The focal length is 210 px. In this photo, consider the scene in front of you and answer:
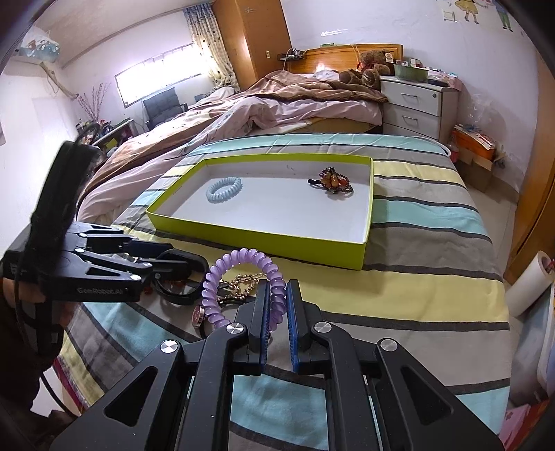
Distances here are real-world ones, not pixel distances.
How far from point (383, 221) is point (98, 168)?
9.310 ft

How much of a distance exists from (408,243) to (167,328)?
0.240 m

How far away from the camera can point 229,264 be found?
0.126m

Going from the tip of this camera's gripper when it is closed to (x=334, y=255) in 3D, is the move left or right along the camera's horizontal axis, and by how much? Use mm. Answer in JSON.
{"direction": "right", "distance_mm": 46}

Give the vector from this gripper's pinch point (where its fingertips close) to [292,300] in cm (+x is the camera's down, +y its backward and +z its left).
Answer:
(-0.4, 2.9, -0.7)

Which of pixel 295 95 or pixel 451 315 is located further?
pixel 295 95

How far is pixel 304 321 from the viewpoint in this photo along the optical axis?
0.083 meters

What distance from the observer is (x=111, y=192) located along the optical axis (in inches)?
23.92

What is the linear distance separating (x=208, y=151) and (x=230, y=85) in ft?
8.589

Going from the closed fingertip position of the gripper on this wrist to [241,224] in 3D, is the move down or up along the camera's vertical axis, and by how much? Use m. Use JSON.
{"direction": "up", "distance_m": 0.047}

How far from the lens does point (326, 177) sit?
0.243 m

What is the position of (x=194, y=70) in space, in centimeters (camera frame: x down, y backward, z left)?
(-222.0, -213.0, 110.9)

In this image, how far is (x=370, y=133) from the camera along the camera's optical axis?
114.0cm

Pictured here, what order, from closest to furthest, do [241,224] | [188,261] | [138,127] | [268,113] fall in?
[188,261] → [241,224] → [268,113] → [138,127]

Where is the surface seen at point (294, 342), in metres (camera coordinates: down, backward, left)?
(0.042, -0.074, -0.007)

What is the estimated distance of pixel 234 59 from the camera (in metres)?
2.022

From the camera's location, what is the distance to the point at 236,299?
17.5 centimetres

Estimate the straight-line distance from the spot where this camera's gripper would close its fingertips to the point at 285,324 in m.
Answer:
0.040

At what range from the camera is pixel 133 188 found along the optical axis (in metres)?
0.642

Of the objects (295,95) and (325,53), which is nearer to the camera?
(295,95)

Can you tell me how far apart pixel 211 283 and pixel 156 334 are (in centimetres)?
10.5

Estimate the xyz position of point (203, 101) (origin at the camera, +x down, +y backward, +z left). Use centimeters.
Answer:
(-166.3, -221.5, 90.7)

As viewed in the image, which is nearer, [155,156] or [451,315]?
[451,315]

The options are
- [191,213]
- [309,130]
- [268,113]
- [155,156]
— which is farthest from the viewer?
[309,130]

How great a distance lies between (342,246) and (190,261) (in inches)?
5.63

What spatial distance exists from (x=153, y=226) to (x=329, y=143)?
13.20 inches

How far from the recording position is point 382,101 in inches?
37.38
